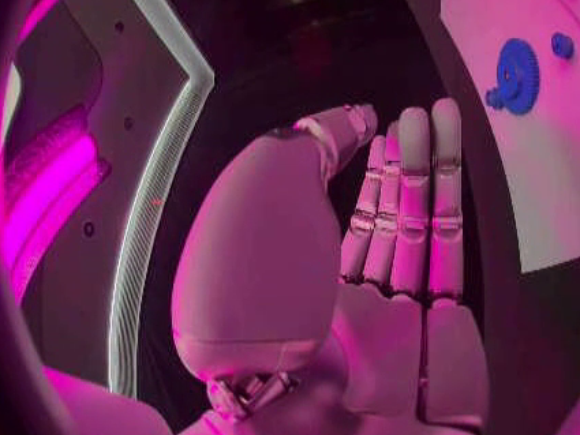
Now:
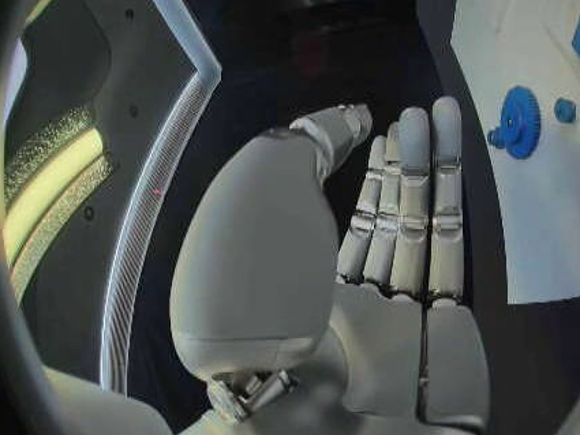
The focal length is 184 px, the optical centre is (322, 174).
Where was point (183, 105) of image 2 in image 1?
[178, 113]
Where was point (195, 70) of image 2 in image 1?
[188, 77]
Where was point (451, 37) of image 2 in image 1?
[440, 10]
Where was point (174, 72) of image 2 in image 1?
[166, 81]
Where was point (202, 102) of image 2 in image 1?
[197, 109]
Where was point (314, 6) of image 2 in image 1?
[302, 2]
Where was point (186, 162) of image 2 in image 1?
[183, 170]
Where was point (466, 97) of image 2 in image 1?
[459, 67]
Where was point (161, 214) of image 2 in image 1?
[161, 224]
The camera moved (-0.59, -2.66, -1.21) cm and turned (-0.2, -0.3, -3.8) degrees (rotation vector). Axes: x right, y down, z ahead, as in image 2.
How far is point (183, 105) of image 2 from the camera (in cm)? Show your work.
Same point in image 1: (178, 113)
Lens distortion: too large to triangulate
Depth by eye ≈ 127.7 cm
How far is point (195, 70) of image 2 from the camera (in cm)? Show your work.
Same point in image 1: (188, 77)
Lens distortion: too large to triangulate
Depth by eye ≈ 136.5 cm
